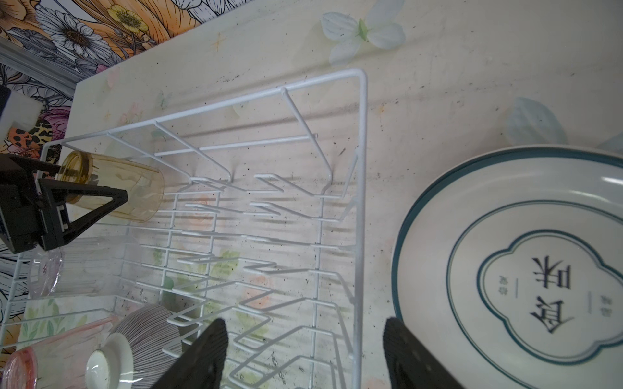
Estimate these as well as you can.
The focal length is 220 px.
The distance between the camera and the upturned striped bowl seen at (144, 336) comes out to two hundred fifty millimetres.
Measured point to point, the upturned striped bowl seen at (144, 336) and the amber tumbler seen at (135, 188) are one hundred eighty millimetres apart.
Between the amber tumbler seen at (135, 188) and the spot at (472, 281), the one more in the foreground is the spot at (472, 281).
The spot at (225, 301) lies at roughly two hundred eighty-four millimetres from the camera.
